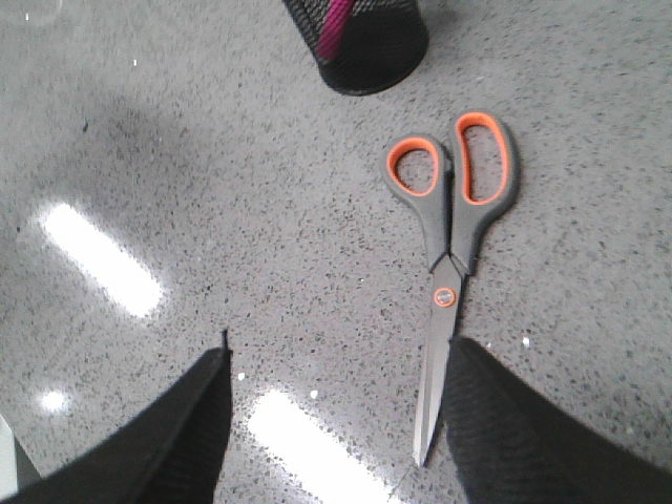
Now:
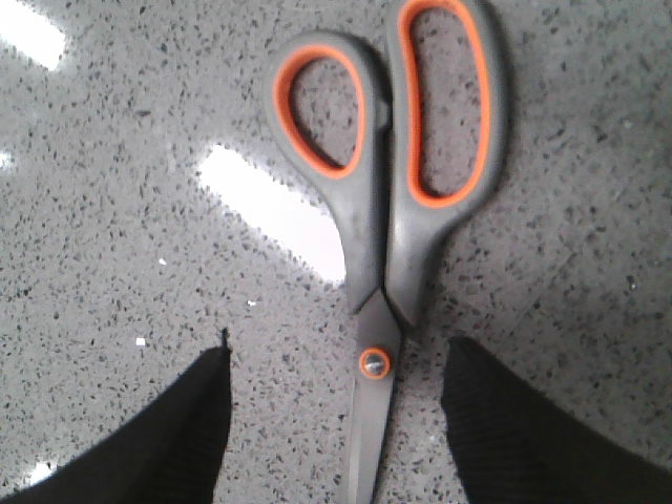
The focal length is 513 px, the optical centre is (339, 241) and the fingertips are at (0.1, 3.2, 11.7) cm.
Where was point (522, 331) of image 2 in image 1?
[539, 279]
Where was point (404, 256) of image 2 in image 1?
[462, 231]
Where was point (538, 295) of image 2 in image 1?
[547, 257]
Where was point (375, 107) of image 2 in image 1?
[444, 162]
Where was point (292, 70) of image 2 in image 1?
[397, 154]
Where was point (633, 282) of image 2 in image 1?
[603, 244]
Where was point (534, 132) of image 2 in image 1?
[534, 174]
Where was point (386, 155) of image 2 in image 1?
[450, 187]
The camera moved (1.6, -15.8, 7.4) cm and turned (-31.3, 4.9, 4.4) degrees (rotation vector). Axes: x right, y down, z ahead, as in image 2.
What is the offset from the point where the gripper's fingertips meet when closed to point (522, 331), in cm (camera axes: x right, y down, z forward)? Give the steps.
Match in image 1: (539, 279)
Lens distortion: small
With the camera's turn undone = (539, 279) rotated by (31.3, -4.9, -4.4) degrees = (502, -34)
Disparity in y = -34 - 331 = -365 px
Pixels from centre = -34 - 241 = -275 px
Depth = (focal length * move down - pixels from centre * move ahead) / disparity = (513 * (-15.8) - (-275) * 7.4) / (-365) = (-8105.4 - (-2035)) / (-365) = -6070.4 / (-365) = 16.6 cm
Right of the camera = (x - centre x) * depth / focal length = (522 - 339) * 16.6 / 513 = 5.9 cm
Down from the camera = (y - centre y) * depth / focal length = (331 - 241) * 16.6 / 513 = 2.9 cm
Offset = (right, down, depth) - fingertips = (5.9, 2.9, 16.6) - (0.1, 3.2, 11.7) = (5.8, -0.3, 4.9) cm
Would closing now pinch that exact spot? no
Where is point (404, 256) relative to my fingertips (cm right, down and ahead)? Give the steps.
Match in image 1: (462, 231)
Lens distortion: small
With the camera's turn undone = (462, 231) rotated by (31.3, -4.9, -4.4) degrees = (420, -92)
Disparity in y = -92 - 256 = -348 px
Pixels from centre = -92 - 241 = -333 px
Depth = (focal length * move down - pixels from centre * move ahead) / disparity = (513 * (-15.8) - (-333) * 7.4) / (-348) = (-8105.4 - (-2464.2)) / (-348) = -5641.2 / (-348) = 16.2 cm
Right of the camera = (x - centre x) * depth / focal length = (404 - 339) * 16.2 / 513 = 2.1 cm
Down from the camera = (y - centre y) * depth / focal length = (256 - 241) * 16.2 / 513 = 0.5 cm
Offset = (right, down, depth) - fingertips = (2.1, 0.5, 16.2) - (0.1, 3.2, 11.7) = (2.0, -2.7, 4.5) cm
Would closing now pinch that exact spot? no
